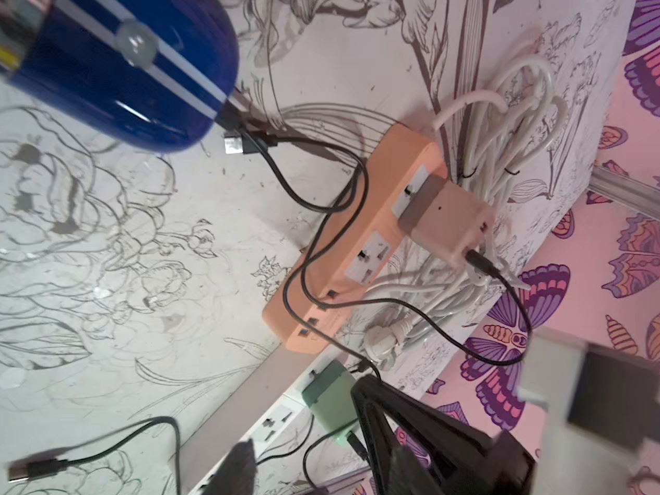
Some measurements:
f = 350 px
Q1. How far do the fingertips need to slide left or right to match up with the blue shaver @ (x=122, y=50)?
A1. left 5.6 centimeters

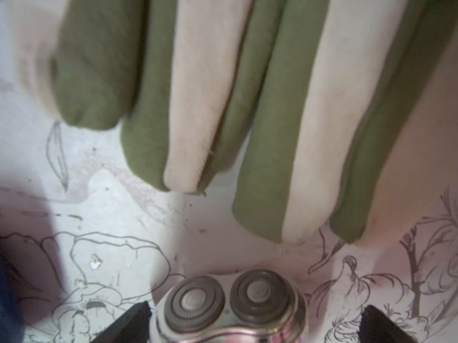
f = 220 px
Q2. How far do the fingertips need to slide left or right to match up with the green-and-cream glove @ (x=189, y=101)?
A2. left 1.7 centimeters

